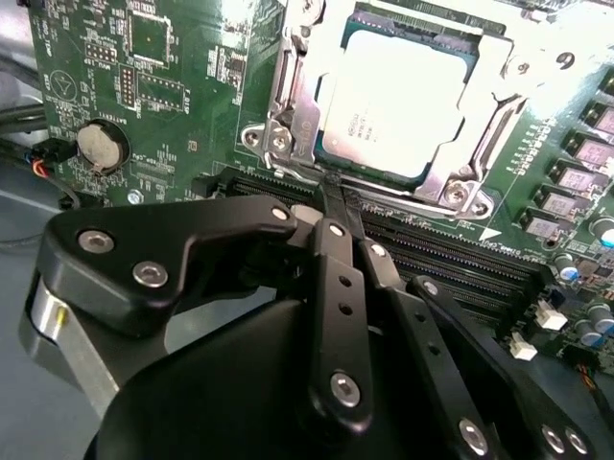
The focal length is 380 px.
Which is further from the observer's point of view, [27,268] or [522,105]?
[27,268]

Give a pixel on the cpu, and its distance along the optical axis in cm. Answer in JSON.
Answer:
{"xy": [399, 109], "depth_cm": 12.8}

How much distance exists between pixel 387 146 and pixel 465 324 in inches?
2.58

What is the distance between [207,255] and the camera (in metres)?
0.091

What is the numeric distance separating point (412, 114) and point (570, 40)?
0.163 ft

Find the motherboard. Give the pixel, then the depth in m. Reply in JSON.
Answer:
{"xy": [145, 86], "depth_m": 0.152}

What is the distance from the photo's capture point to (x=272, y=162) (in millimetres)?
152

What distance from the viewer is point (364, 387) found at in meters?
0.065

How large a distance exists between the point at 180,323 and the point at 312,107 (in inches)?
3.82

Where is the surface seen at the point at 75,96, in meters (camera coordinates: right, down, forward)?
(-0.098, -0.056, 0.161)

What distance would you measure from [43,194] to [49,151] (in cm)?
4.3

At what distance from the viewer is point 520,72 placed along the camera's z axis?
117 millimetres

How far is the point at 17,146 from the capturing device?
0.202 meters

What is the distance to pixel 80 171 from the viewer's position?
0.596ft

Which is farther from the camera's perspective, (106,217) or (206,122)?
(206,122)

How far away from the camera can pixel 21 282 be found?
15.1 cm

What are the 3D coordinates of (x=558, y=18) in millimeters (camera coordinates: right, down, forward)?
(75, -62, 111)

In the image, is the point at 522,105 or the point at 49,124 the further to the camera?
the point at 49,124

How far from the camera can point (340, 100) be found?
0.131m
